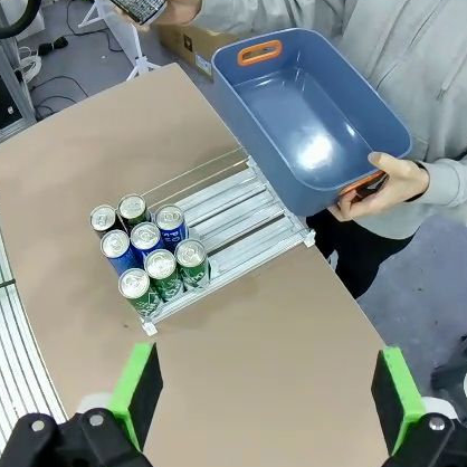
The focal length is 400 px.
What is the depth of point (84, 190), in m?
0.857
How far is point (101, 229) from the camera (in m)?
0.679
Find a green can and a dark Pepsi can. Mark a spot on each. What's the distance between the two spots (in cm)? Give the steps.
Green can: at (162, 269), depth: about 63.5 cm
Dark Pepsi can: at (117, 250), depth: about 64.3 cm
Gap across the image: about 8.5 cm
Depth gap = 64.3 - 63.5 = 0.8 cm
Distance = sqrt(gap across the image^2 + depth gap^2) = sqrt(8.5^2 + 0.8^2) = 8.5 cm
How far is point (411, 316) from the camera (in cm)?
169.3
